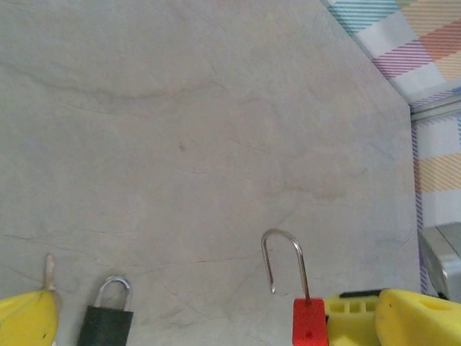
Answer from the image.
- Right or left: which direction should I push the red padlock near (309, 318) to close its gap with the photo's centre line?
- left
- So that the arms' paths don't cross, which object should the right-hand arm in the image handle, the black padlock near (105, 328) or the red padlock near (309, 318)?
- the red padlock
- Say someone nudges the black padlock near (105, 328) straight away from the middle of the picture. Would it slide right or left?
- left
